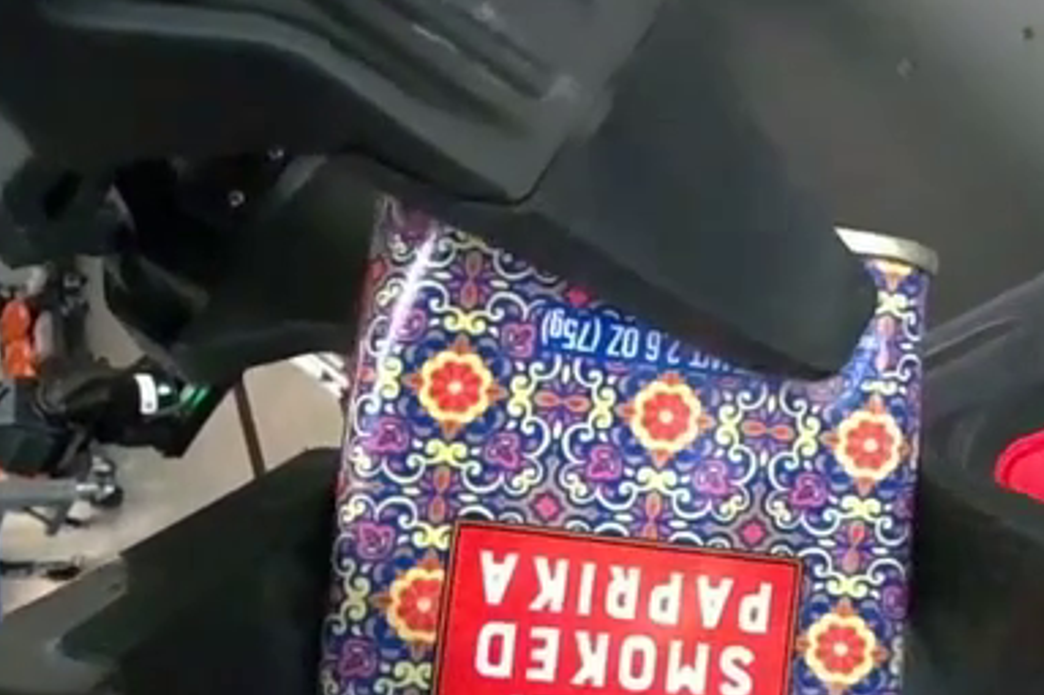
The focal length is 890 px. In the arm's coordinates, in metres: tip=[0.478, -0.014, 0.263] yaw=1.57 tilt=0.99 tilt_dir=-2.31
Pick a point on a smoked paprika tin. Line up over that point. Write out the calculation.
Smoked paprika tin: pixel (620, 551)
Spot straight below the gripper: (619, 484)
Error right in the image ≈ 0.013 m
Error up in the image ≈ -0.008 m
Image right, in the arm's axes = (cos(yaw), sin(yaw)) = (cos(1.57), sin(1.57)) = (0.001, 1.000)
Image up, in the arm's axes = (-sin(yaw), cos(yaw)) = (-1.000, 0.001)
Move = error right * image right + error up * image up = 0.013 * (0.001, 1.000) + (-0.008) * (-1.000, 0.001) = (0.008, 0.013) m
New position = tip + move = (0.478, -0.014) + (0.008, 0.013) = (0.486, -0.001) m
Length of the move = sqrt(0.008^2 + 0.013^2) = 0.015 m
Lined up before the move (within 0.02 m)? 0.015 < 0.02, so yes
